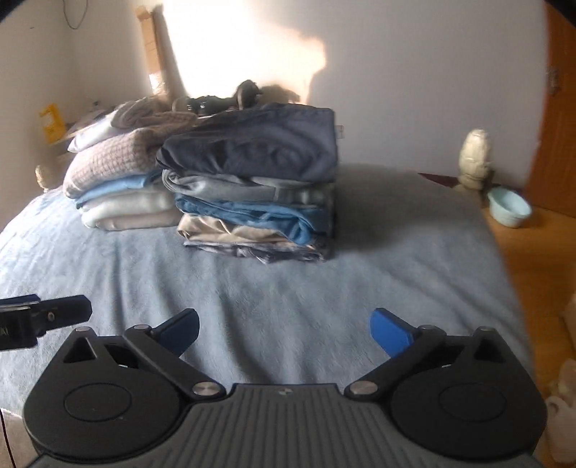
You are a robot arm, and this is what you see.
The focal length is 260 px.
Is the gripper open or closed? Open
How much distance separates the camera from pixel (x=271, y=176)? 30.7cm
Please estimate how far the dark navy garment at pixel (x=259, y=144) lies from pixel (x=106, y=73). 196.8cm
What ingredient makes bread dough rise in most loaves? Yeast
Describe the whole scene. A bed with a grey-blue cover stands against a pale wall, with piles of folded clothes and fabric at its far end. A black gripper with blue pads reaches in from the bottom of the view. To the right is a wooden floor with a light bluish-green bowl and some blurry items on it.
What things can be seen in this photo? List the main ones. Folded clothes, grey bed cover, gripper jaws, wall, wooden floor, bowl
